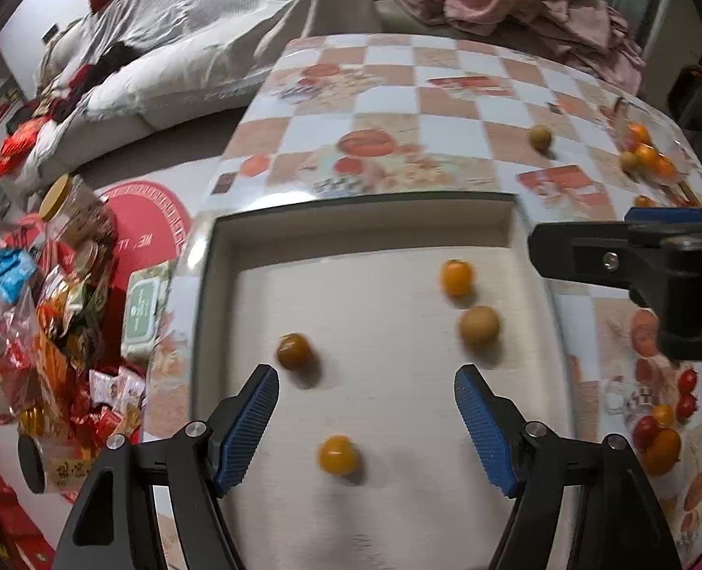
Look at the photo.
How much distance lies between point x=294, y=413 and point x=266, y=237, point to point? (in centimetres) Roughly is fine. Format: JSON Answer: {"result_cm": 12}
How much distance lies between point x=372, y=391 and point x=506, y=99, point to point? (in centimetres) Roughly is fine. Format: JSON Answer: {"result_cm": 35}
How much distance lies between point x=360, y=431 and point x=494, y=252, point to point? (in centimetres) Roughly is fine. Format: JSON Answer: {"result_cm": 15}
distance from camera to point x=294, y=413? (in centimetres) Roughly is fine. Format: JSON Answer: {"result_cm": 16}
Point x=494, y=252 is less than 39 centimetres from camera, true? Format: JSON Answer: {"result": true}
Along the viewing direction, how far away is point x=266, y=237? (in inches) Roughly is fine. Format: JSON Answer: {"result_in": 8}
